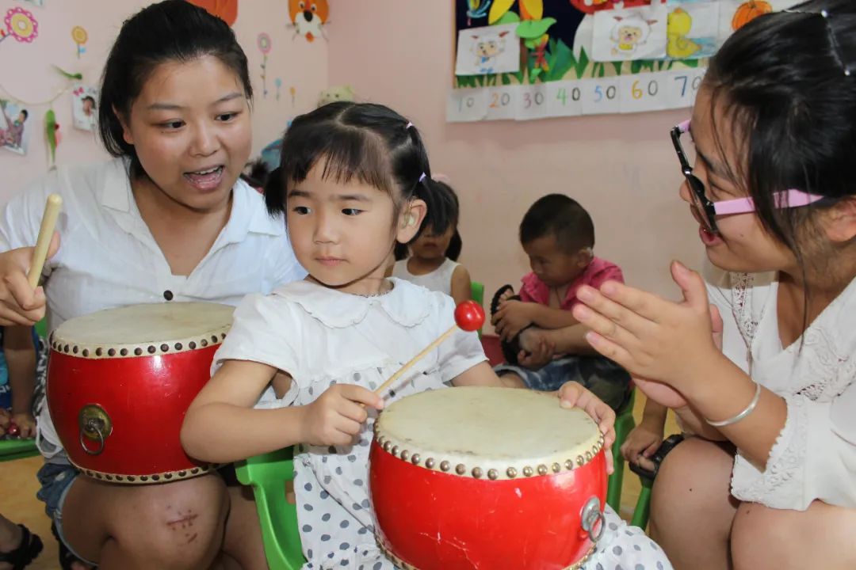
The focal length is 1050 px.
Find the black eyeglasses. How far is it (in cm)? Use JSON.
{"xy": [733, 204], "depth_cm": 103.2}
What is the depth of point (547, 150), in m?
2.784
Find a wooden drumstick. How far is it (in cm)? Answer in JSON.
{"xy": [461, 321], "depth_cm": 106.3}
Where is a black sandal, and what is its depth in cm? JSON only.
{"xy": [514, 342], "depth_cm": 189.5}
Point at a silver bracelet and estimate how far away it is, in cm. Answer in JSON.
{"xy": [741, 413], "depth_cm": 104.2}
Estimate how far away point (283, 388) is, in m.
1.168
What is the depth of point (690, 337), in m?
1.012
